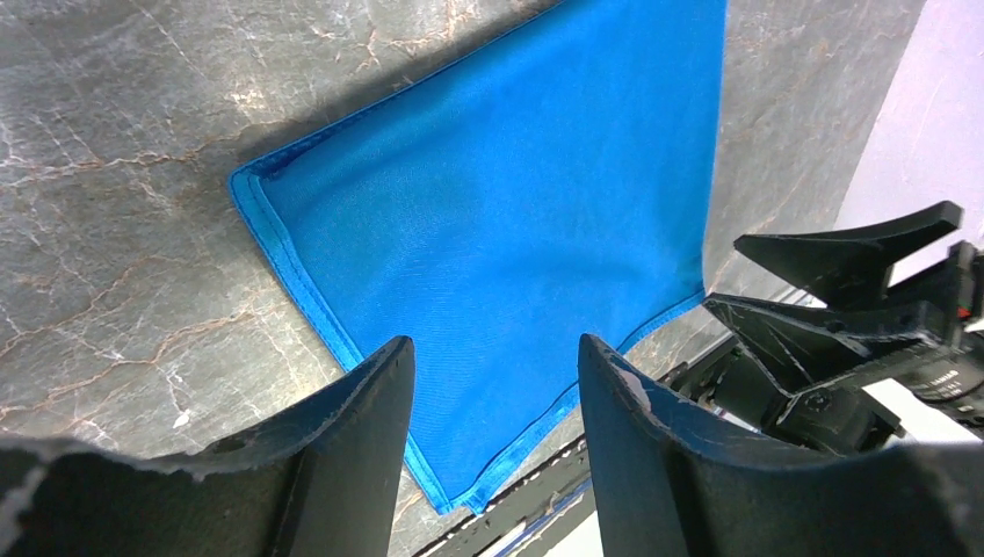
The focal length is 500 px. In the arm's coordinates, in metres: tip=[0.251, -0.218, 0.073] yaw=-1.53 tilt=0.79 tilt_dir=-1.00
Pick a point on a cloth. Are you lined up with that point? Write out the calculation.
Cloth: pixel (476, 221)
Where the gripper would land if it went straight down: (385, 269)
Gap right in the image ≈ 0.044 m
Gap up in the image ≈ 0.007 m
Image right, in the arm's axes = (cos(yaw), sin(yaw)) = (cos(-1.53), sin(-1.53)) = (0.041, -0.999)
Image up, in the arm's axes = (-sin(yaw), cos(yaw)) = (0.999, 0.041)
Move = gap right × image right + gap up × image up = 0.044 × (0.041, -0.999) + 0.007 × (0.999, 0.041) = (0.009, -0.044) m
Goal = tip + move = (0.251, -0.218) + (0.009, -0.044) = (0.260, -0.262) m
Length of the move = √(0.009² + (-0.044)²) = 0.045 m
Lined up (within 0.02 m)? 0.045 ≥ 0.02, so no
